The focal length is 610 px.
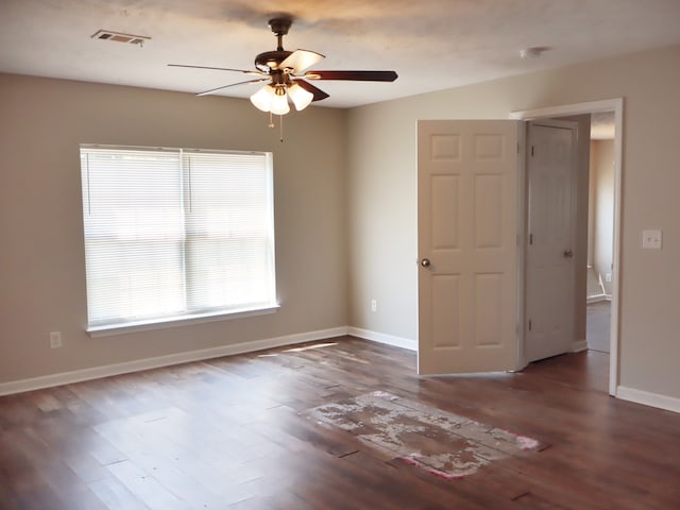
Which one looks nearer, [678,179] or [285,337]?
[678,179]

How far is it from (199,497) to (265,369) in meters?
2.33

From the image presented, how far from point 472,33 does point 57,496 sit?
335cm

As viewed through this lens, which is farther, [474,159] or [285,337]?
[285,337]

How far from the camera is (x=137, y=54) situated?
405cm

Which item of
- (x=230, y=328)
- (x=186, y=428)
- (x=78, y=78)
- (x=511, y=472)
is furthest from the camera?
(x=230, y=328)

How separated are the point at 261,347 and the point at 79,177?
7.57ft

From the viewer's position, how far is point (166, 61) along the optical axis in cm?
424

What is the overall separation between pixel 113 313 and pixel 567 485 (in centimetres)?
383

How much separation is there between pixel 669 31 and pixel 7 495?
4398mm

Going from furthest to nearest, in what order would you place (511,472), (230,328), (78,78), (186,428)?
(230,328) → (78,78) → (186,428) → (511,472)

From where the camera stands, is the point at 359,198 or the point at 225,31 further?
the point at 359,198

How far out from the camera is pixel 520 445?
3482mm

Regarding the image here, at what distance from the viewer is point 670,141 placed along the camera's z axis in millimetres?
4012

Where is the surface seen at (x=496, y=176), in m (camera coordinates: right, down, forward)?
(1.24, -0.62, 4.84)

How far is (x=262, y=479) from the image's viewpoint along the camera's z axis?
123 inches

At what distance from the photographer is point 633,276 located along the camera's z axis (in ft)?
13.9

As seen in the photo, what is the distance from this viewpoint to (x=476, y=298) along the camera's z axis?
16.2 ft

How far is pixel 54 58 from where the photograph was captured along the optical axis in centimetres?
413

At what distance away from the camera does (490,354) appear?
4957 mm

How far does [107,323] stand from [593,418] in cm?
384

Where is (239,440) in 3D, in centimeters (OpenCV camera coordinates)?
(-60, 111, 365)

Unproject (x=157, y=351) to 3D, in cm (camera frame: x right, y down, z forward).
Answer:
(-161, 85, 541)
